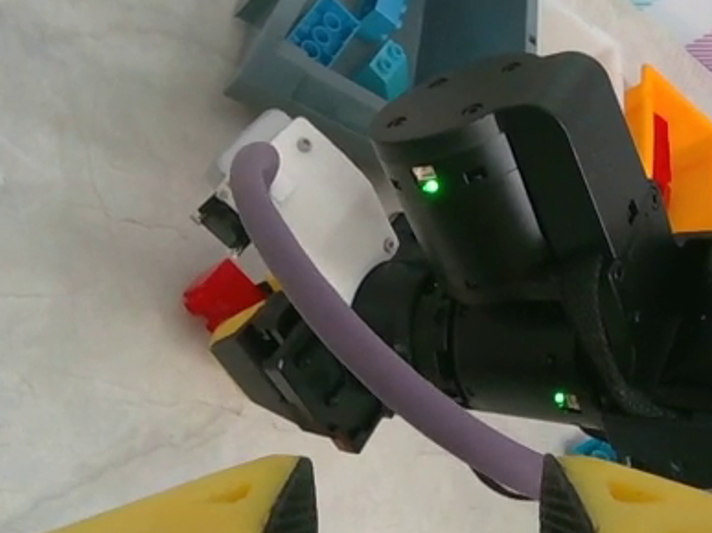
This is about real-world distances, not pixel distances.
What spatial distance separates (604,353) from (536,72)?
3.13 inches

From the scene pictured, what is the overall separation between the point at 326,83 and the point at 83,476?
23.0cm

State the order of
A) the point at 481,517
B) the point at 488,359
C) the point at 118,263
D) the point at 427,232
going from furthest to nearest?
the point at 481,517 → the point at 118,263 → the point at 488,359 → the point at 427,232

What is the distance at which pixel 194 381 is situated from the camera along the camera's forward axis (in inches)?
14.85

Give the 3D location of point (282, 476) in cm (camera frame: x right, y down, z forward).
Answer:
(-0.8, 2.4, 8.4)

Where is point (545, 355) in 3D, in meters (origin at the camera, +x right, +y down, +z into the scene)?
(0.059, 0.028, 0.223)

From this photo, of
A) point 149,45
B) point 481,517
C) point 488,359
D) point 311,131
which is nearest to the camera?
point 488,359

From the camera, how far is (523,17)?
17.15 inches

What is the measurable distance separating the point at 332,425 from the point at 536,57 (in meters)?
0.162

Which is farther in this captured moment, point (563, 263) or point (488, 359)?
point (488, 359)

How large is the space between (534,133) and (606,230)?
0.112ft

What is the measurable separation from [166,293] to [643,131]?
0.394 meters

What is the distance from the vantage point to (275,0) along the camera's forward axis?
0.424 metres

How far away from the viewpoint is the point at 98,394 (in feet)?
1.148

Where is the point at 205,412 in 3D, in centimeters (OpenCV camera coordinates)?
(-7.5, 7.3, 37.6)

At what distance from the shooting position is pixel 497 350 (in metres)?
0.236

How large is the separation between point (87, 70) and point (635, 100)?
1.398ft

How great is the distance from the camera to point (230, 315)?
0.360 meters

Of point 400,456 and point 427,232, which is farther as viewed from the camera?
point 400,456

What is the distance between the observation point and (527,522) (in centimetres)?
48.5

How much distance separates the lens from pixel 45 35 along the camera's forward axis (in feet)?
1.242

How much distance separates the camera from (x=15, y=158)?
355mm

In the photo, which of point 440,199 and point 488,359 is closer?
point 440,199
